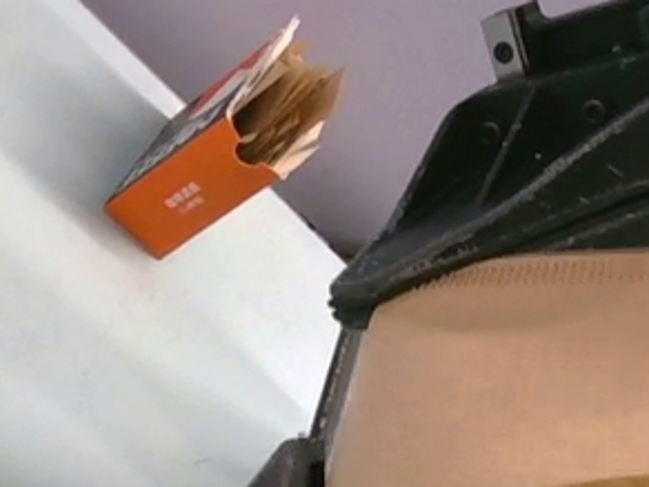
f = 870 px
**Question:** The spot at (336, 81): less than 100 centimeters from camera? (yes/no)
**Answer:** yes

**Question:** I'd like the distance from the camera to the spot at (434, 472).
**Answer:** 11.6 centimeters

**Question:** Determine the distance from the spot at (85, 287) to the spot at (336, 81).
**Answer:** 22.2 centimeters

